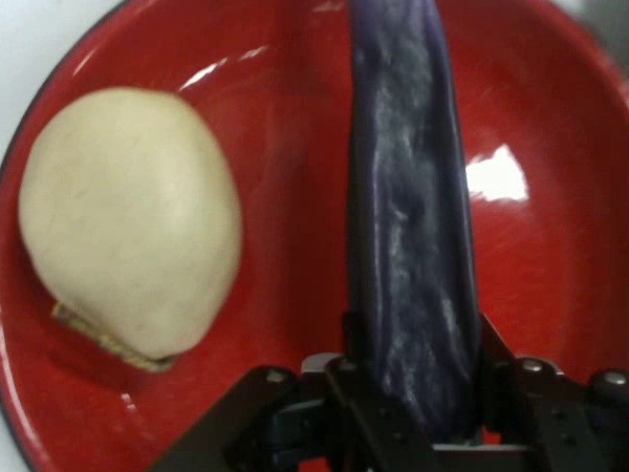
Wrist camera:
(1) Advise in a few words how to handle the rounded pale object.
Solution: Grip it gently around its sides.
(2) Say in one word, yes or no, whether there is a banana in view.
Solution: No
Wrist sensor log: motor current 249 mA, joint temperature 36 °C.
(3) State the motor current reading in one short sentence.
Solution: The motor current is 249 mA.
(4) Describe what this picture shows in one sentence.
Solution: A black gripper is at a long, dark purple, glossy object in a shiny red dish, with a rounded cream-colored object to its left.
(5) How much farther from the camera is the red plate located at (x=277, y=97) than the eggplant located at (x=413, y=222)? Report lengths in inches.
Solution: 3.7
(6) What distance is there between the eggplant located at (x=413, y=222) and the surface at (x=129, y=81)? Report lengths in inches.
Solution: 5.2
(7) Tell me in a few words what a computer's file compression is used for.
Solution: Making files take up less space.
